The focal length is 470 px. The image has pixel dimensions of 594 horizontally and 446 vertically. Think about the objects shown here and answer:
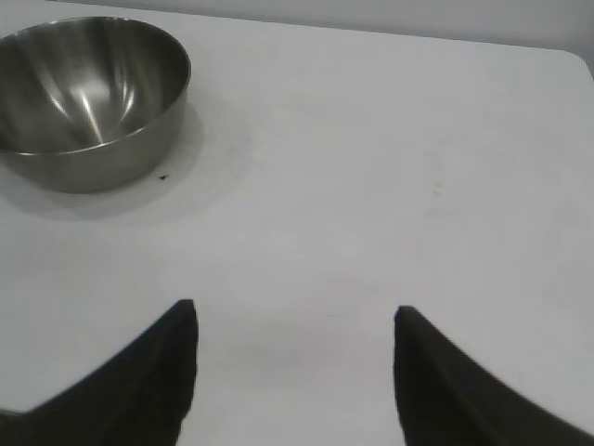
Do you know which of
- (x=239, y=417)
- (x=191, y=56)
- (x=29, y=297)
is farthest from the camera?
(x=191, y=56)

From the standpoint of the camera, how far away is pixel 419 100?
496 mm

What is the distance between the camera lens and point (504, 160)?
442mm

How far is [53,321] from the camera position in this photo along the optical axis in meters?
0.342

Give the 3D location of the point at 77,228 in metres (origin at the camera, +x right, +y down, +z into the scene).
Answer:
(-0.182, 0.013, 0.393)

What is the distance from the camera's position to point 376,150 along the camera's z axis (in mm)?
449

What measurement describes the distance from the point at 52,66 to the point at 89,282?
0.215 m

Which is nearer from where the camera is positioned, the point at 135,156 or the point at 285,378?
the point at 285,378

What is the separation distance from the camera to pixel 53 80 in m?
0.446

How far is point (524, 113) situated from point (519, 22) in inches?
5.55

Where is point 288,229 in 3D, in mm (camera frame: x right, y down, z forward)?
(-10, 13, 391)

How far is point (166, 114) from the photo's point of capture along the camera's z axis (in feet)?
1.221

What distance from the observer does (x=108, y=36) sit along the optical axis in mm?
442

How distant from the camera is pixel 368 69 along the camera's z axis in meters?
0.529

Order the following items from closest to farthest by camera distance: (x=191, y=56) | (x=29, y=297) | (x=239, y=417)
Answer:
(x=239, y=417) → (x=29, y=297) → (x=191, y=56)

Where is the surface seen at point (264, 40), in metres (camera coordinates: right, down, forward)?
(-0.041, -0.203, 0.564)

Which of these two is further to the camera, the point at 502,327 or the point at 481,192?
the point at 481,192

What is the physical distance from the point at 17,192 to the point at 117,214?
95 millimetres

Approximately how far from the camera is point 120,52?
44.9 cm

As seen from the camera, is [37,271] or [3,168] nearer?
[37,271]

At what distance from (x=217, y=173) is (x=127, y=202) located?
3.16 inches

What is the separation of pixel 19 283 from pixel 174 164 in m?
0.156

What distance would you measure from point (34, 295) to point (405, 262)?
28.0cm
